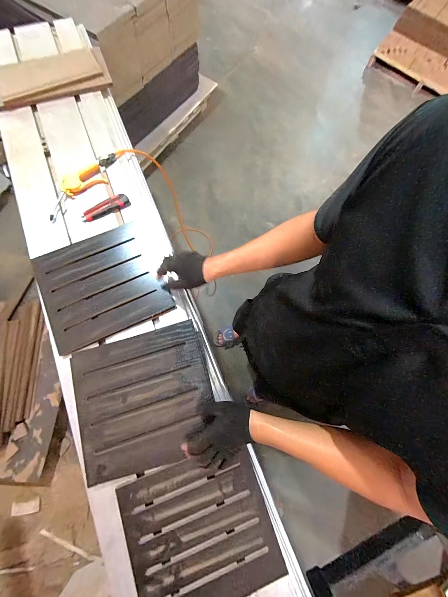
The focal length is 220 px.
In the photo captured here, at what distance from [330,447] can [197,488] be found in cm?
33.2

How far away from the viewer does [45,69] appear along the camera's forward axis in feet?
2.538

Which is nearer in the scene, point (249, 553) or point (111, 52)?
point (249, 553)

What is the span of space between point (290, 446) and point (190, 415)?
23.8 cm

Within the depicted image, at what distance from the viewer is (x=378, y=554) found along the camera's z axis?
566 mm

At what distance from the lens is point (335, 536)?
3.434 feet

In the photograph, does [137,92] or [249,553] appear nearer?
[249,553]

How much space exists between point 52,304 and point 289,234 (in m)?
0.635

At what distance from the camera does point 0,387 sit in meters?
1.200

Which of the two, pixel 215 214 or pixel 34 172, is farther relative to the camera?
pixel 215 214

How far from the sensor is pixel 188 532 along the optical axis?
1.633 feet

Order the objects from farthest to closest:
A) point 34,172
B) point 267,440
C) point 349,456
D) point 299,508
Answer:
point 299,508
point 34,172
point 267,440
point 349,456

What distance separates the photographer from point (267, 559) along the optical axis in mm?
493

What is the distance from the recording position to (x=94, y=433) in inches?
20.50

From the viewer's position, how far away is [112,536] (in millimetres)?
517

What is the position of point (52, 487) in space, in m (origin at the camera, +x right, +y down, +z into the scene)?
(-0.951, 1.046, 1.227)

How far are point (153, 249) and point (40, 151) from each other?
53.7cm

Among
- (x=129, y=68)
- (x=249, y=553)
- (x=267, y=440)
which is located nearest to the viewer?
(x=267, y=440)

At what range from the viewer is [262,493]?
1.750 feet

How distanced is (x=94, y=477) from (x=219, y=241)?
1511 mm

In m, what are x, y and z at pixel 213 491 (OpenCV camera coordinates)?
(-0.025, 0.452, 0.518)

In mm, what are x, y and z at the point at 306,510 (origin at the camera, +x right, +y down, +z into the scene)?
(420, 1077, 1128)

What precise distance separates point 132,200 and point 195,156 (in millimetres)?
1482
